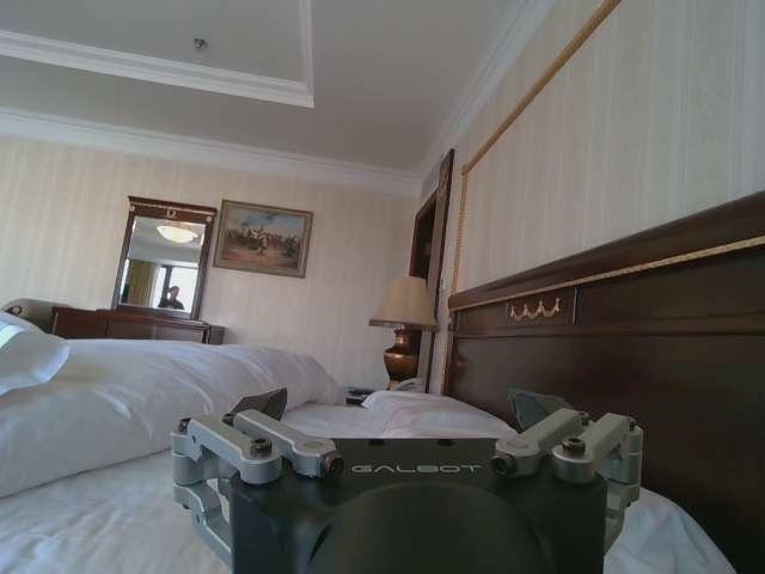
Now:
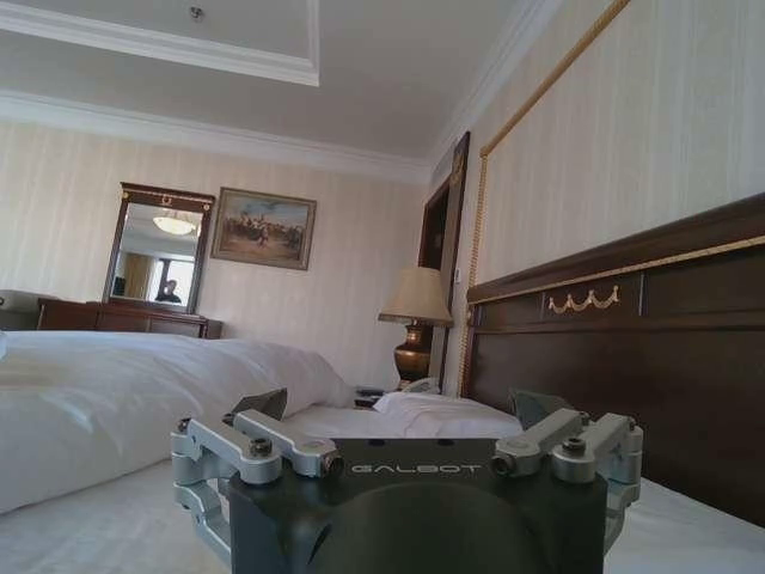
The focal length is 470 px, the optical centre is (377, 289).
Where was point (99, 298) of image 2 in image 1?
[109, 305]
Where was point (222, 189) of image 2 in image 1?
[224, 201]
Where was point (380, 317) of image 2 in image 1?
[371, 322]
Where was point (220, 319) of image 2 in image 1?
[222, 325]
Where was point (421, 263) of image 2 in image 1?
[412, 271]
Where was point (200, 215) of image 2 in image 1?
[202, 226]
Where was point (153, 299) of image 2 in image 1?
[156, 305]
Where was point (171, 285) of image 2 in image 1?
[174, 291]
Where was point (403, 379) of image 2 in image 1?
[392, 380]
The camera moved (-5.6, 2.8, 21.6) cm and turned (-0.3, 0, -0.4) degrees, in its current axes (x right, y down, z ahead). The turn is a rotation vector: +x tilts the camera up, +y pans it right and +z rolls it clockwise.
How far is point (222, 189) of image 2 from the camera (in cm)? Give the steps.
In image 1: (224, 201)
Lens distortion: small
Corrected for the turn = (224, 201) rotated by (0.3, 0, 0.4) degrees = (224, 197)
Disparity in y = 197 - 189 = 8 px, too small to triangulate
Estimated depth ≈ 378.0 cm
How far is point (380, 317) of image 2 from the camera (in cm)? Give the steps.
In image 1: (371, 322)
Lens distortion: small
Corrected for the turn = (371, 322) rotated by (0.3, 0, 0.4) degrees = (371, 319)
Disparity in x = 371 - 380 = -9 px, too small to triangulate
Estimated depth ≈ 266.2 cm
